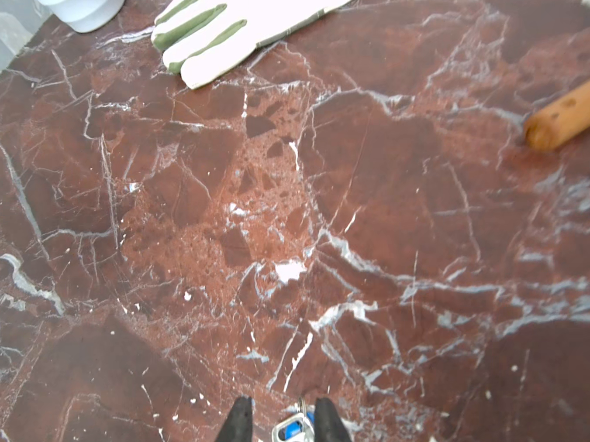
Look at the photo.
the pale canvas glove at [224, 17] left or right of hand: left
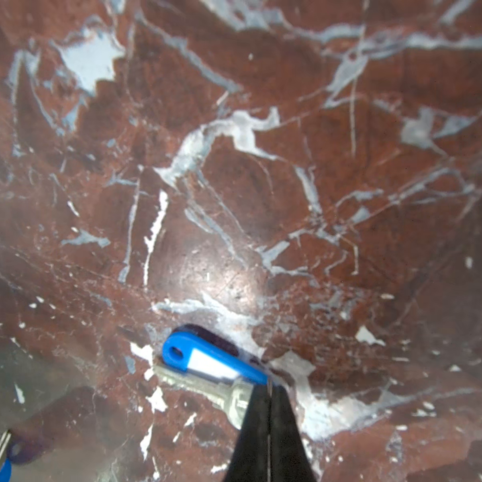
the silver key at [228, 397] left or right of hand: left
